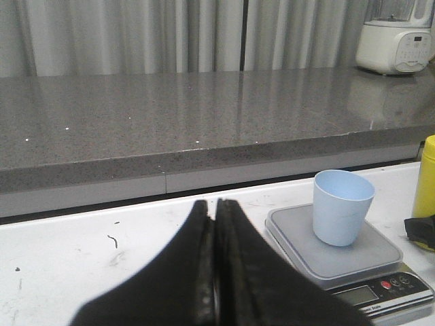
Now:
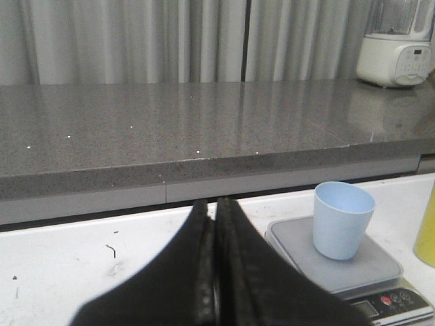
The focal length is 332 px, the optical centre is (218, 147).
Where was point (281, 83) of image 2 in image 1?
[280, 71]
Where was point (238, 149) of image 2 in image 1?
[237, 139]
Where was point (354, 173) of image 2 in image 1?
[354, 160]
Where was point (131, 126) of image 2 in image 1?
[129, 117]
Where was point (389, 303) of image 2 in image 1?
[389, 287]
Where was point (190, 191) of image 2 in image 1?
[190, 181]
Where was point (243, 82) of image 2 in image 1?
[242, 71]
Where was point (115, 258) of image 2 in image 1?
[116, 248]
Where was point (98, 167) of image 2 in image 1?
[98, 158]
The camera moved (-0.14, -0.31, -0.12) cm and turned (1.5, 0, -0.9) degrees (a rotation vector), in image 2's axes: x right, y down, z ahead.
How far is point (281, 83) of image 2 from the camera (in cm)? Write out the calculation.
Same point in image 1: (280, 71)
Lens distortion: small
Corrected for the turn = (280, 71) rotated by (-1.5, 0, 0.9) degrees = (281, 81)
Parallax in y = 81 - 83 = -2 px, too small to triangulate
Estimated depth ≈ 123.0 cm
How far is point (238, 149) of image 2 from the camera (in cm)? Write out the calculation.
Same point in image 1: (237, 139)
Lens distortion: small
Corrected for the turn = (237, 139) rotated by (-1.5, 0, 0.9) degrees = (237, 148)
Parallax in x = 237 - 238 = -1 px, too small to triangulate
Estimated depth ≈ 63.3 cm
